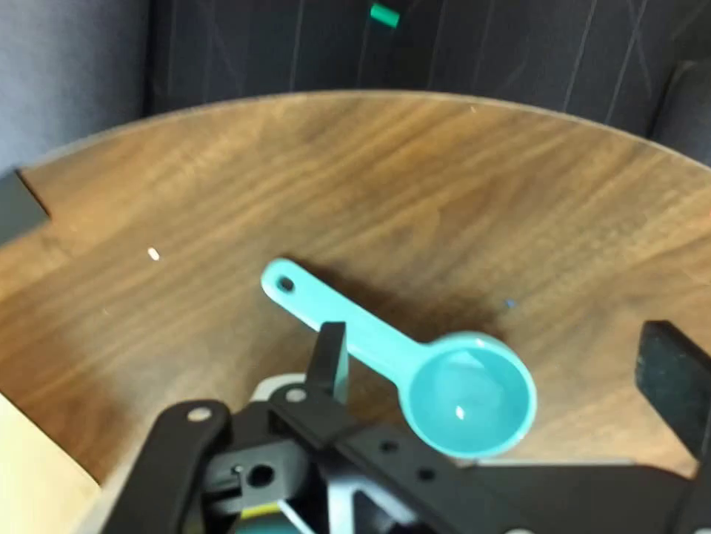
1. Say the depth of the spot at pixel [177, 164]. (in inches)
Around 10.1 inches
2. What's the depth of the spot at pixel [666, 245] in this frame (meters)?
Around 0.256 meters
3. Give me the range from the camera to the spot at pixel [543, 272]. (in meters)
Around 0.264 meters
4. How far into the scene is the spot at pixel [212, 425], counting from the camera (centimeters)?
Around 10.5 centimeters
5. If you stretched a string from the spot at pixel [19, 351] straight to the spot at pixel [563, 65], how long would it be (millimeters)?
Around 1226 millimeters
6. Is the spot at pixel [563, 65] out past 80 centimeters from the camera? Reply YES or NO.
YES
